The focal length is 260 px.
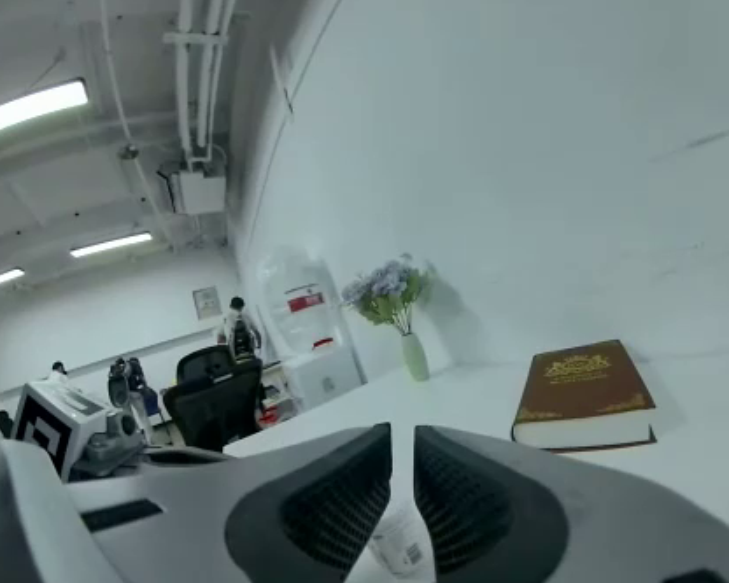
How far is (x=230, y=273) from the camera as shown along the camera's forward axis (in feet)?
17.95

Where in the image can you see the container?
(402,543)

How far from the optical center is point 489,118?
0.45m

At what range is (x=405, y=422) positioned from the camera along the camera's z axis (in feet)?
1.54

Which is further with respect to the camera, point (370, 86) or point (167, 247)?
point (167, 247)

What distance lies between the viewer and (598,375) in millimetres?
266

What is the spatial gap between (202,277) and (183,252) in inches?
25.51

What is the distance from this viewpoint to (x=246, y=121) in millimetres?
2446

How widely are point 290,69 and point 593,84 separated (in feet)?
5.16

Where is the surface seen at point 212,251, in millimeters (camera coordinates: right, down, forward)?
(-3243, -852, 5335)

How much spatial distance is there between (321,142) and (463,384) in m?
1.11

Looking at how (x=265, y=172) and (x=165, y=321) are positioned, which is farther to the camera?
(x=165, y=321)

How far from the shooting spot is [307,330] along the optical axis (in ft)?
4.14

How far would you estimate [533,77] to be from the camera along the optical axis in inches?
13.72

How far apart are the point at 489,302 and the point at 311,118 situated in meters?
1.16

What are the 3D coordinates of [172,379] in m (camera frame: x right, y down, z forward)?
(-3.760, 1.664, 4.525)

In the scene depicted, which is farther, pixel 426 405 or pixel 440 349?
pixel 440 349

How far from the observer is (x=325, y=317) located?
51.35 inches
